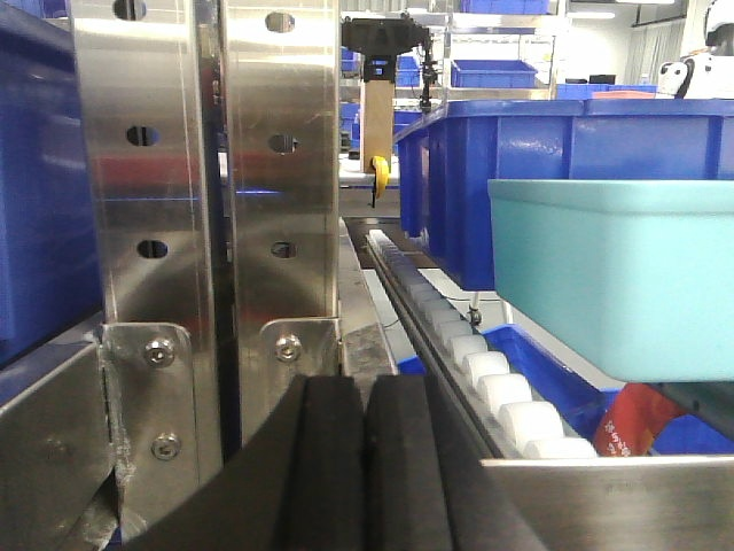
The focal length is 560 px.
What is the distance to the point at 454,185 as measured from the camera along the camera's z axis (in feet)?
1.708

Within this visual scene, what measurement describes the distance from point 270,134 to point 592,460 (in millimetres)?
177

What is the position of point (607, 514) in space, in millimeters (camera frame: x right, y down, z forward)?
(100, 104, 225)

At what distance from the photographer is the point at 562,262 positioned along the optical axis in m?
0.352

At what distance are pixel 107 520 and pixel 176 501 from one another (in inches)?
1.29

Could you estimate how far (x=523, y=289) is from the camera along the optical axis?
437 mm

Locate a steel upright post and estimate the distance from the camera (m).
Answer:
[205,206], 0.244 m

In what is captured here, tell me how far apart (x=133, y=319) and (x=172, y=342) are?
0.020 meters

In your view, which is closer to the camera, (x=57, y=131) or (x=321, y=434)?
(x=321, y=434)

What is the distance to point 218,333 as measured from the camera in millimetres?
267

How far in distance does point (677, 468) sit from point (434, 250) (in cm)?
44.6

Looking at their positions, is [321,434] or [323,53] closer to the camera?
[321,434]

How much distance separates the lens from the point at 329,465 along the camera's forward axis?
0.284 ft

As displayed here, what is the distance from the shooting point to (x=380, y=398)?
10.1cm

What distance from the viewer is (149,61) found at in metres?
0.226

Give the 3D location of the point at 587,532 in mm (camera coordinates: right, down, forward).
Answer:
(92, 110, 224)

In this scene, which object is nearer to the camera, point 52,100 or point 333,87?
point 333,87

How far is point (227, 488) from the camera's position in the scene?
0.078m
